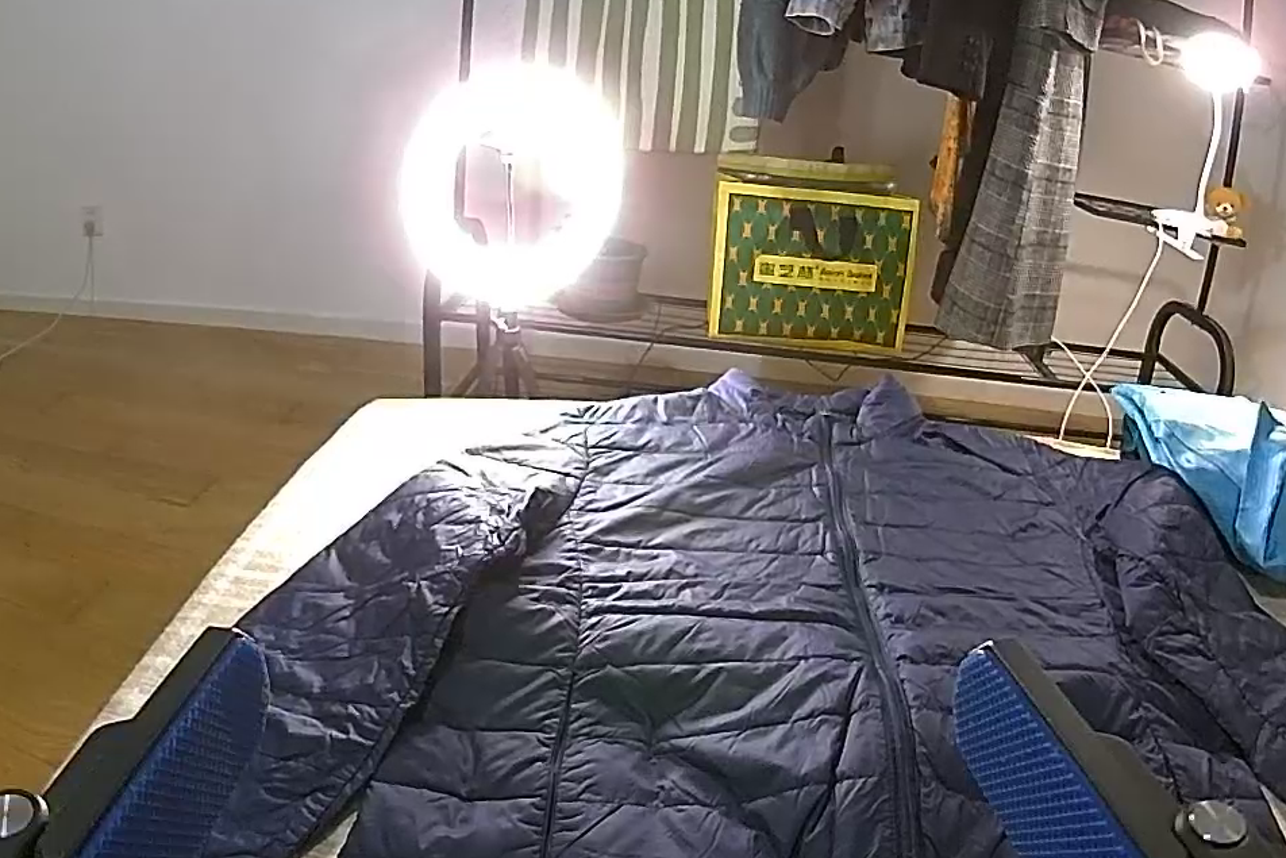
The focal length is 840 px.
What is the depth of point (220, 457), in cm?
149.8
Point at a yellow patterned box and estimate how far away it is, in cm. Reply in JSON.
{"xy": [805, 268], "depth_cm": 134.4}
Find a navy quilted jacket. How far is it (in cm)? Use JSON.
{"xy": [626, 676], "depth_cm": 51.2}
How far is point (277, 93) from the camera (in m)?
1.70
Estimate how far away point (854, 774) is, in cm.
40.3
